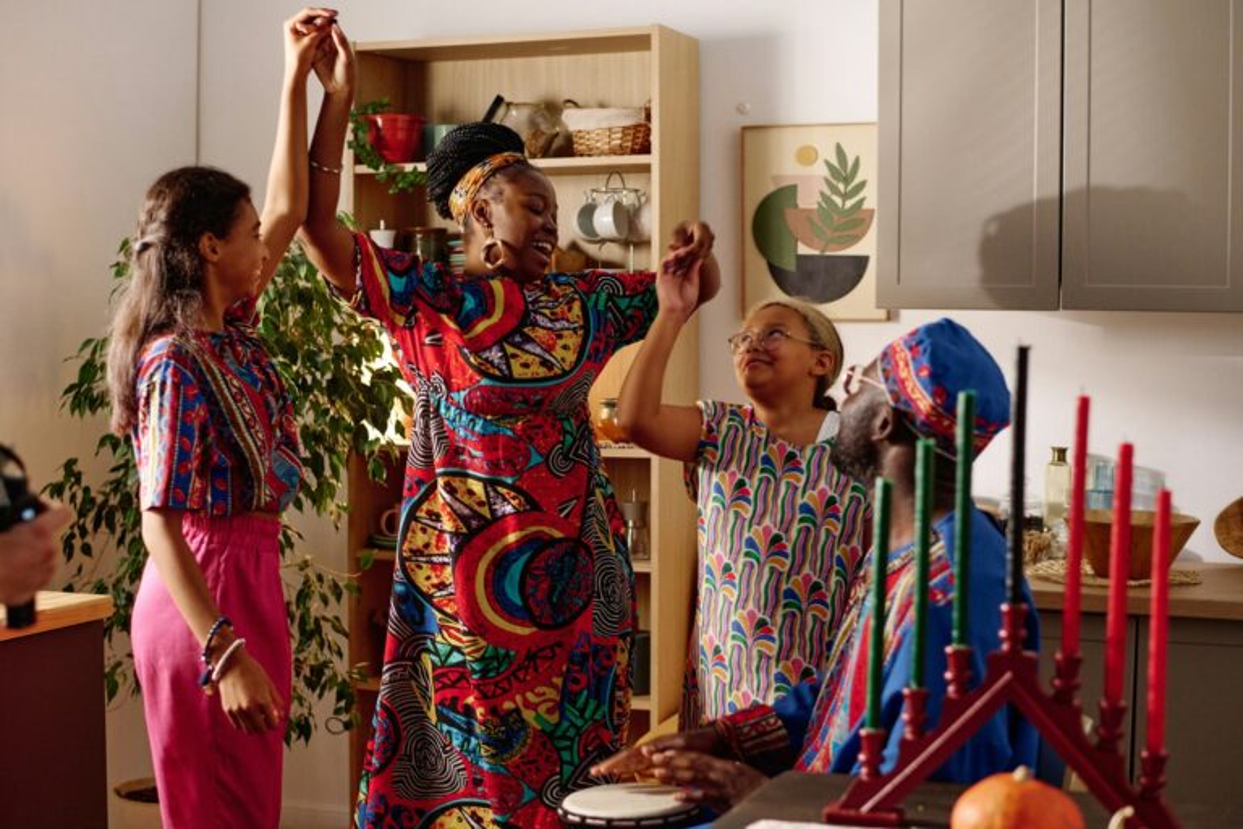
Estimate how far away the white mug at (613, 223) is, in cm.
393.8
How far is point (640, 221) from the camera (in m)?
3.994
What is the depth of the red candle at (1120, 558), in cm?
122.5
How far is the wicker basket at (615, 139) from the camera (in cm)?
387.9
